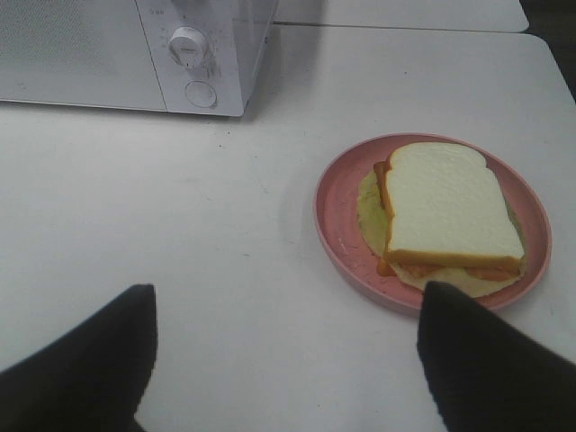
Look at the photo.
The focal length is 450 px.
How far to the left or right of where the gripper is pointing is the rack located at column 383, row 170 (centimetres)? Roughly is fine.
not in the image

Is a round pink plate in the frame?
yes

